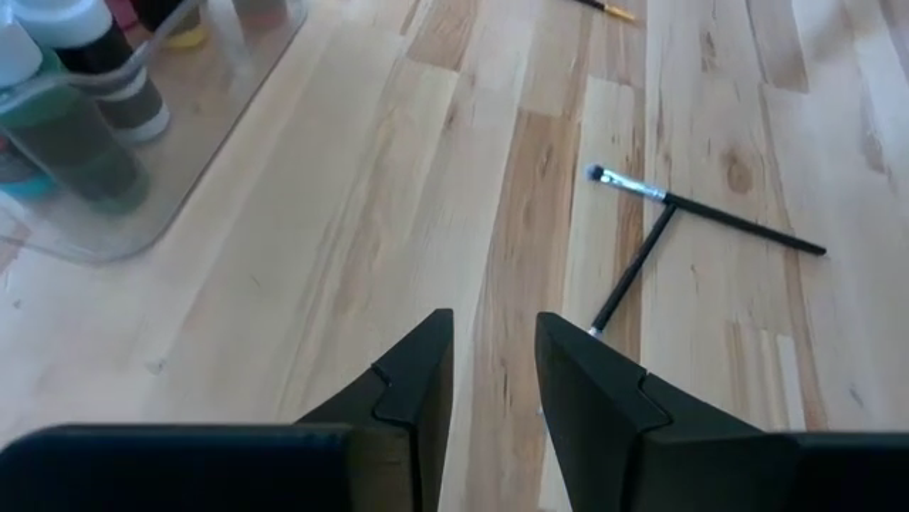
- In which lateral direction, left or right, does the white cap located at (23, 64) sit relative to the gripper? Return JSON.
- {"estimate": "left"}
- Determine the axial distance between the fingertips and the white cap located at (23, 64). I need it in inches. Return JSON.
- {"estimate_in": 3.3}
